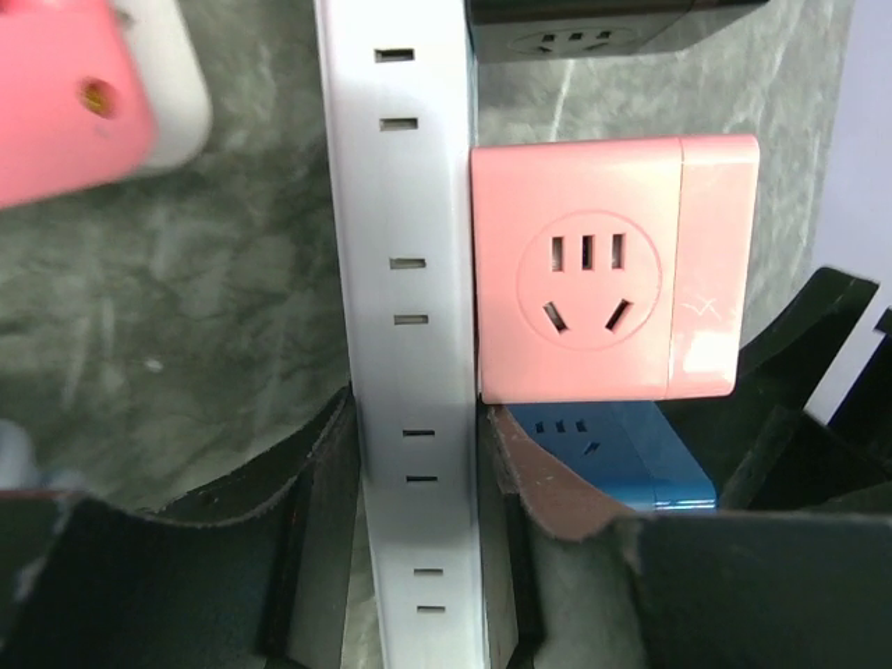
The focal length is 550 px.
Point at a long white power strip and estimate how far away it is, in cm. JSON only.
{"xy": [397, 63], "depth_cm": 10.7}
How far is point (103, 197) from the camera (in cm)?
13.4
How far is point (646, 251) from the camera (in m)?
0.115
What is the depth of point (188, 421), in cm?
15.9
